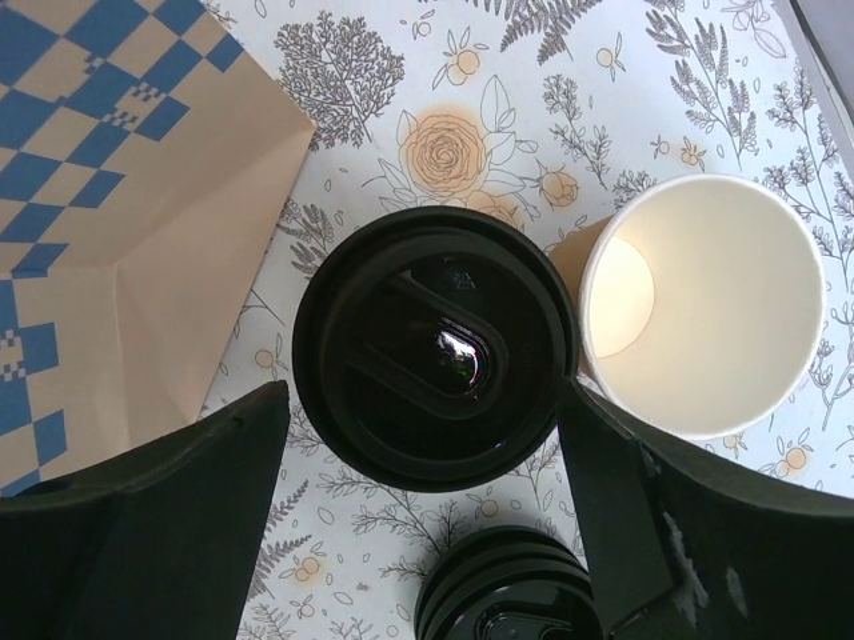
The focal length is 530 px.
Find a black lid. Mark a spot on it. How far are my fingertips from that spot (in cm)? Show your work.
Where the fingertips would meet: pixel (422, 393), depth ≈ 14.9 cm
Black lid: pixel (434, 350), depth ≈ 15.3 cm
Forward = object depth - fingertip depth = 15.3 - 14.9 = 0.4 cm
Right of the fingertips ≈ 0.3 cm
Down from the fingertips ≈ -1.2 cm
Total distance = sqrt(forward^2 + right^2 + down^2) = sqrt(0.4^2 + 0.3^2 + (-1.2)^2) = 1.3 cm
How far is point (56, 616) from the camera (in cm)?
6.1
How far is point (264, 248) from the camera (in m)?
0.239
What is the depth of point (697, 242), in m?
0.214
